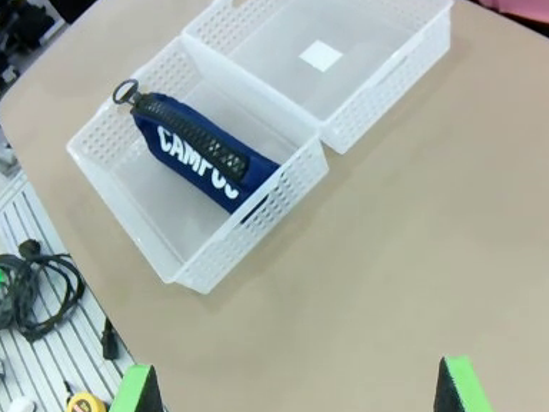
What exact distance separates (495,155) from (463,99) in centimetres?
8.1

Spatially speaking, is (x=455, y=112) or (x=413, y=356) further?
(x=455, y=112)

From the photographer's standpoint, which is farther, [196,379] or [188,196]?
[188,196]

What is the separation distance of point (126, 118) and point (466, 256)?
464 millimetres

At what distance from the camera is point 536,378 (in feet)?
1.27

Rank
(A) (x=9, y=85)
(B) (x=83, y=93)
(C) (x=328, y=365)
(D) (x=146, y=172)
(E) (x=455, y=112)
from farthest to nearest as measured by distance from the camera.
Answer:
(A) (x=9, y=85)
(B) (x=83, y=93)
(D) (x=146, y=172)
(E) (x=455, y=112)
(C) (x=328, y=365)

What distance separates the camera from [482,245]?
462mm

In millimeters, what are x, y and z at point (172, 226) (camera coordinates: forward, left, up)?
(612, 122, -24)

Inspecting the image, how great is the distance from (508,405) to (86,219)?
560 millimetres

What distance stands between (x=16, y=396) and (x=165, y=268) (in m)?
0.48

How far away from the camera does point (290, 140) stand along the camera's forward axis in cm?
59.8

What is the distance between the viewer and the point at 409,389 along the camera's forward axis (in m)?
0.43

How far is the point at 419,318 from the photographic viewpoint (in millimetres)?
455

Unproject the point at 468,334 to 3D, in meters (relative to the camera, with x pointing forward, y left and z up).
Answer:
(0.430, -0.171, -0.113)

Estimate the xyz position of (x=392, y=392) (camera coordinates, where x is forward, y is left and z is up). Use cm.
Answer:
(43.2, -10.4, -16.5)

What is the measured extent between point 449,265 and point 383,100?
0.20 meters

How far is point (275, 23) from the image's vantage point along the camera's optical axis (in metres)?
0.72

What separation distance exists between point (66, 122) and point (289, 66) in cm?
39.0

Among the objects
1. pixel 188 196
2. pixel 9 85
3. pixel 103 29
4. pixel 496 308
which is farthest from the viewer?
pixel 9 85

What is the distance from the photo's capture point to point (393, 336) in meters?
0.46

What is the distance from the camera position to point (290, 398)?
0.47m

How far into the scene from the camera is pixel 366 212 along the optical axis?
1.726ft

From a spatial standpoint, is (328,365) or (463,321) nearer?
(463,321)
